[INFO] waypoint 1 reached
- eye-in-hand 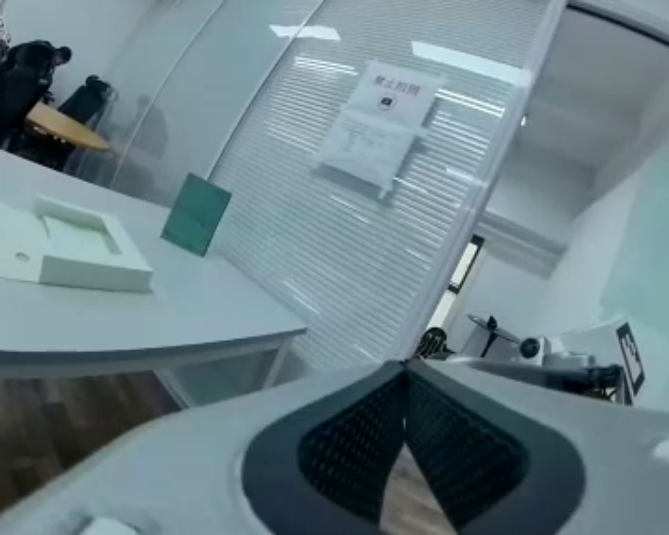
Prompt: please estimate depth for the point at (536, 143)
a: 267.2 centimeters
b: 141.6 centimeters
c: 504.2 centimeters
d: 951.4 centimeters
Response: a: 267.2 centimeters

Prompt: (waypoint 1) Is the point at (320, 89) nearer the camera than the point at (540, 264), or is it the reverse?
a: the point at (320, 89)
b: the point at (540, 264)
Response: a: the point at (320, 89)

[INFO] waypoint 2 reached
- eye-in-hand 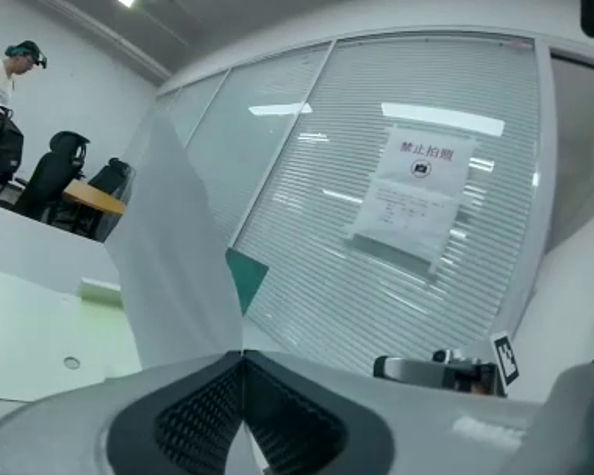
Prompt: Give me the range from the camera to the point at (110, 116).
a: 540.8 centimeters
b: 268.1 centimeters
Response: b: 268.1 centimeters

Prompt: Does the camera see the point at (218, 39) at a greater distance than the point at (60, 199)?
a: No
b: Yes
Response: b: Yes

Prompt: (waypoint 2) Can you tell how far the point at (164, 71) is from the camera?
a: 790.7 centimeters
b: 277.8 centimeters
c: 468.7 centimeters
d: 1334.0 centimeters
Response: b: 277.8 centimeters

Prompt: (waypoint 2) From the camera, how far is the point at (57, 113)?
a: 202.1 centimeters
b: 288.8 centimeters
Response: a: 202.1 centimeters

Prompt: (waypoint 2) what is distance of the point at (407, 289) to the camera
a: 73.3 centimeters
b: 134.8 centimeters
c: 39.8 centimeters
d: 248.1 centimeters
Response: a: 73.3 centimeters

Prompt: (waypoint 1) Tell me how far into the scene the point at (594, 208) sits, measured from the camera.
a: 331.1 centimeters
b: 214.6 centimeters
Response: b: 214.6 centimeters

